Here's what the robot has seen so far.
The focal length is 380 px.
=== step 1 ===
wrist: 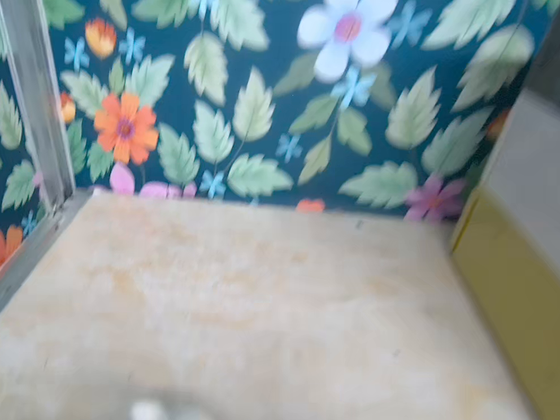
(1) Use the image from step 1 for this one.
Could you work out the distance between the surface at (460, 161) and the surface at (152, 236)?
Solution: Straight line: 362mm.
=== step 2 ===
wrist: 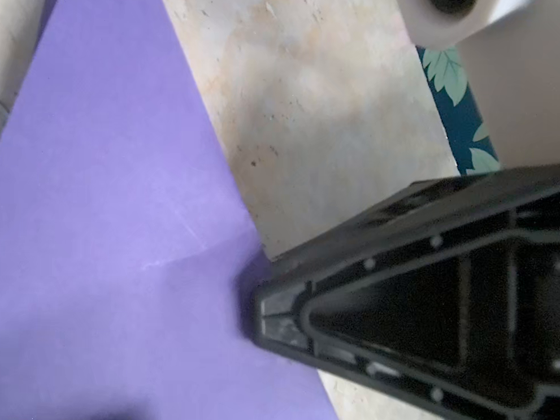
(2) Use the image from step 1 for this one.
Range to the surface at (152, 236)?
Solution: It's about 431mm away.
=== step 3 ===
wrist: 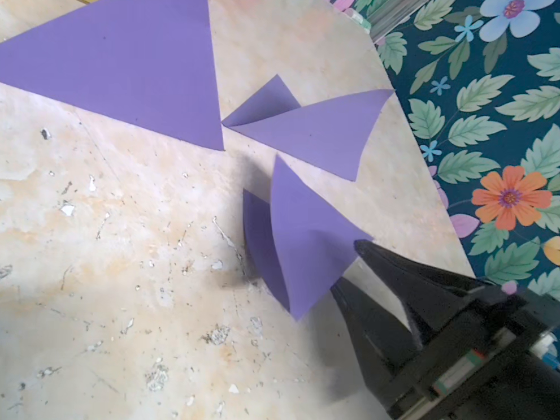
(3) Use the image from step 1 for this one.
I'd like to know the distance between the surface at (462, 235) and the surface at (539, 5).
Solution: Roughly 202mm in a straight line.
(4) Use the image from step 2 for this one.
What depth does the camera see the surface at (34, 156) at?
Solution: Maybe 83mm.
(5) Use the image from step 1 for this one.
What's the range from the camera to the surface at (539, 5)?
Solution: Approximately 439mm.
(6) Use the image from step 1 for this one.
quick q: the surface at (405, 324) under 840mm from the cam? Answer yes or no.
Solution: yes
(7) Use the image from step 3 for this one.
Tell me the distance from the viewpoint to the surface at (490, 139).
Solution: That's 747mm.
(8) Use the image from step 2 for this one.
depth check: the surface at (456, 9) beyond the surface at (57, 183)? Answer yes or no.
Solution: yes
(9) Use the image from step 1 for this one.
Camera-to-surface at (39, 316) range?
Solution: The camera is 302mm from the surface at (39, 316).
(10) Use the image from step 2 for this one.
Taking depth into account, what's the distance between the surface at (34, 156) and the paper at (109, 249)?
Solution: The distance is about 29mm.
